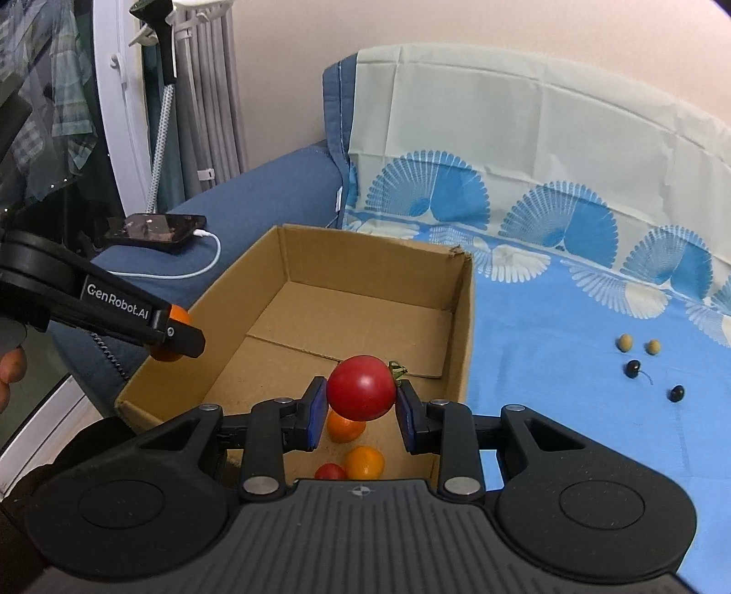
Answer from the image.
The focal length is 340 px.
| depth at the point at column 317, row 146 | 31 inches |
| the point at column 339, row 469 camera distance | 11 inches |
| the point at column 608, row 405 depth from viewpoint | 14 inches |
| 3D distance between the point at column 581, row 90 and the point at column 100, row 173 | 64 inches |
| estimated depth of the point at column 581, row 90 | 19 inches |
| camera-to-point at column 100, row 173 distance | 41 inches |
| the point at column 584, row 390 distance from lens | 15 inches |
